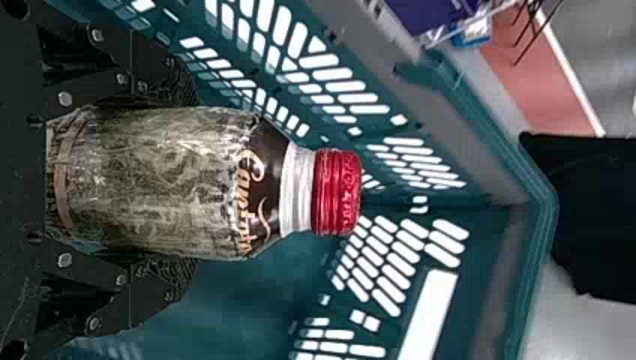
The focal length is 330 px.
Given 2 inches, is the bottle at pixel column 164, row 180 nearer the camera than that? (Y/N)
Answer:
N
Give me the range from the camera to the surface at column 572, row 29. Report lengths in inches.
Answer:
89.2
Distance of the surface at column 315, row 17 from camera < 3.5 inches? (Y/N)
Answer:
N
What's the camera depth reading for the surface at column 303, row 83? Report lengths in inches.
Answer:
10.1
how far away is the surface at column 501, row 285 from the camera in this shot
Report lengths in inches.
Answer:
9.6
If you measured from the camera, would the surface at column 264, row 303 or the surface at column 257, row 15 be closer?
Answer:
surface at column 257, row 15
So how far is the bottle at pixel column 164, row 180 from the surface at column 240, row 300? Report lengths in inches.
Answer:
10.5
